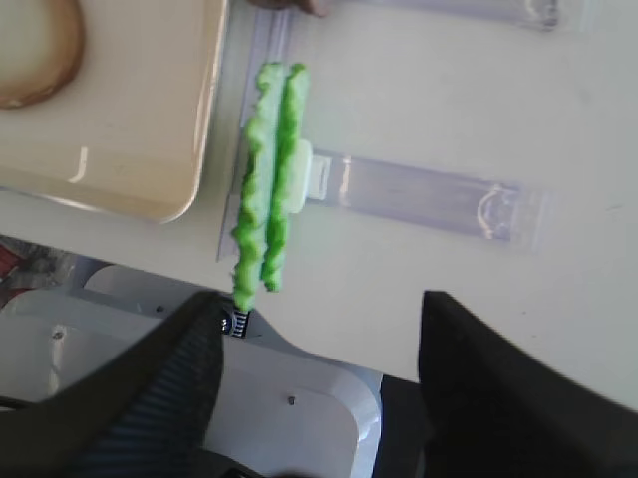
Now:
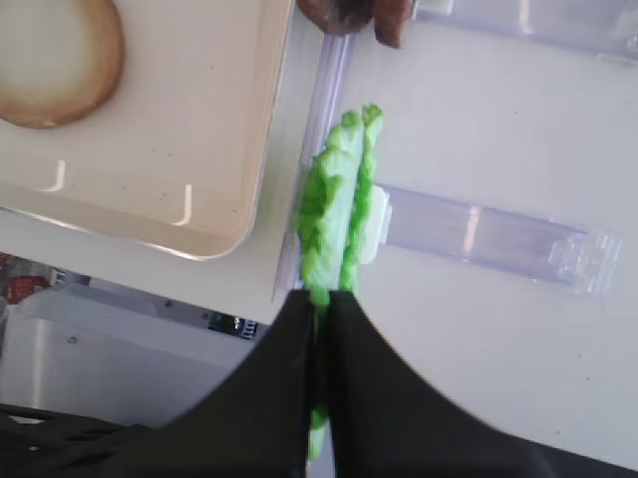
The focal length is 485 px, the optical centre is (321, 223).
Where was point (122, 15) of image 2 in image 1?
[79, 0]
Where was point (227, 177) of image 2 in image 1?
[178, 148]
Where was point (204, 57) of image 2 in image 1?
[154, 35]
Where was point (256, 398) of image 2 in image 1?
on the gripper
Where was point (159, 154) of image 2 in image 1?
[114, 128]
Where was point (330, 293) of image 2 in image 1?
on the gripper
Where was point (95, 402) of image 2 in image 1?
hidden
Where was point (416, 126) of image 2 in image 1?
[352, 93]
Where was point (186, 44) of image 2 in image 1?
[138, 24]
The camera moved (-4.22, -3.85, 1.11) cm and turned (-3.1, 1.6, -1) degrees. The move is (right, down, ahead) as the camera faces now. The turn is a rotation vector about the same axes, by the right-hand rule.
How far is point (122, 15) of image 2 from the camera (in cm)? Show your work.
In image 1: (79, 0)
Lens distortion: small
Without the rotation = (79, 0) rotated by (3.1, -1.6, 1) degrees = (59, -41)
Shift in x = 59 − 122 = -63 px
Pixels from centre = 59 − 321 = -262 px
Depth = (focal length × move right − pixels from centre × move ahead) / shift = (485 × (-4.22) − (-262) × 1.11) / (-63) = (-2046.7 − (-290.82)) / (-63) = -1755.88 / (-63) = 27.9 cm
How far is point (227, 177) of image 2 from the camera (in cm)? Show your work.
In image 1: (178, 148)
Lens distortion: small
Without the rotation = (178, 148) rotated by (3.1, -1.6, 1) degrees = (163, 117)
Shift in x = 163 − 227 = -64 px
Pixels from centre = 163 − 321 = -158 px
Depth = (focal length × move right − pixels from centre × move ahead) / shift = (485 × (-4.22) − (-158) × 1.11) / (-64) = (-2046.7 − (-175.38)) / (-64) = -1871.32 / (-64) = 29.2 cm
